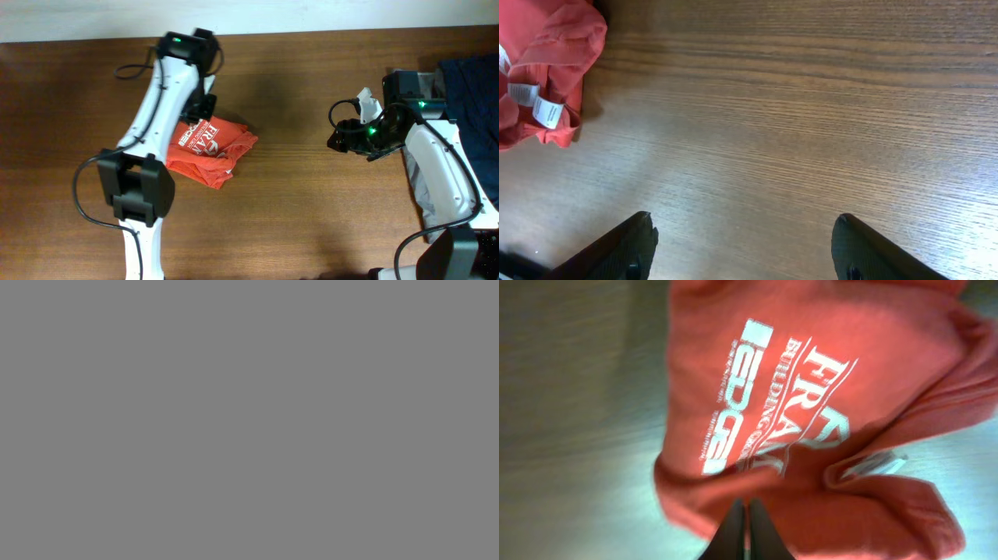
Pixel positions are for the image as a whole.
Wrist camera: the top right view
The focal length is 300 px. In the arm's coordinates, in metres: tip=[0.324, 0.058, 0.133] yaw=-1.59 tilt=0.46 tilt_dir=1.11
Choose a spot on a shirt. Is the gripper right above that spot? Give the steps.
Shirt: pixel (510, 57)
Where the gripper would land: (821, 125)
Gap right in the picture ≈ -0.292 m
Gap up in the picture ≈ 0.046 m
Picture right, in the arm's axes = (cos(yaw), sin(yaw)) = (cos(-1.59), sin(-1.59)) = (-0.019, -1.000)
Picture up, in the arm's axes = (-sin(yaw), cos(yaw)) = (1.000, -0.019)
Move = gap right * picture right + gap up * picture up = -0.292 * (-0.019, -1.000) + 0.046 * (1.000, -0.019) = (0.052, 0.291) m
Goal = tip + move = (0.324, 0.058) + (0.052, 0.291) = (0.376, 0.349) m
Distance to move = sqrt(0.052^2 + 0.291^2) = 0.296 m
Lined up (within 0.02 m)? 0.296 >= 0.02, so no
